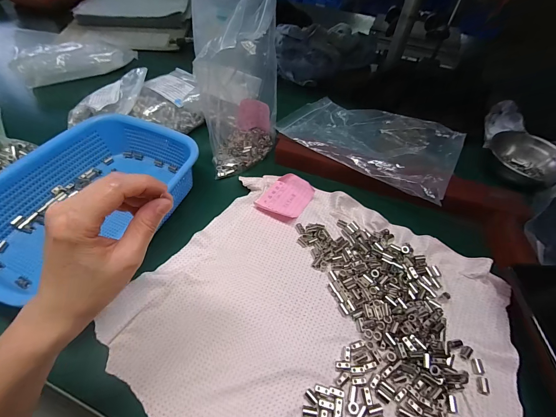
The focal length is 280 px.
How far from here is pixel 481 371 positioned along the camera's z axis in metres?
0.305

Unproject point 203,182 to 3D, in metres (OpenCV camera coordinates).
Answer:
(-0.124, -0.044, 0.460)

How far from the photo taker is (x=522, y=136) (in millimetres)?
487

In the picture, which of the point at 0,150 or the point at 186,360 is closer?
the point at 186,360

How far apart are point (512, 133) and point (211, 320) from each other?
0.598 meters

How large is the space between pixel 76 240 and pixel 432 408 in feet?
1.152

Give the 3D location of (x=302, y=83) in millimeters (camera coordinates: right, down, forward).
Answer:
(59, -302, 664)

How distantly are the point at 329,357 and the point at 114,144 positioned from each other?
46.7 cm

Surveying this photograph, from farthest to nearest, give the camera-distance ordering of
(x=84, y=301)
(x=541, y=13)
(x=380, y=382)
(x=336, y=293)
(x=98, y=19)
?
(x=541, y=13) > (x=98, y=19) > (x=336, y=293) > (x=380, y=382) > (x=84, y=301)

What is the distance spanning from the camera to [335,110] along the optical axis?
1.889 ft

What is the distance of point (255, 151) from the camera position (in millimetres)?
499

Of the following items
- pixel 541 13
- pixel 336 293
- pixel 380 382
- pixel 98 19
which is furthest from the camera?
pixel 541 13

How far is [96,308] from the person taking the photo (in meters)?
0.195

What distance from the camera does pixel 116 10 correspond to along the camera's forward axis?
927mm

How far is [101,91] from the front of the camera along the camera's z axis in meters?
0.532

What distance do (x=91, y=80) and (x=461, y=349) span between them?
886 millimetres

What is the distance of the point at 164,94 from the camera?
1.760 ft

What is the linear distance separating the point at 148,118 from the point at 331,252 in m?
0.419

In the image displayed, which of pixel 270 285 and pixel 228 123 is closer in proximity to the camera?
pixel 270 285

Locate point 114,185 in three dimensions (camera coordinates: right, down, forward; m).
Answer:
(-0.104, -0.015, 0.175)

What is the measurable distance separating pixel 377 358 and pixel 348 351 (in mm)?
34

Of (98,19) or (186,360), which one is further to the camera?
(98,19)

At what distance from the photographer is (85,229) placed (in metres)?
0.169
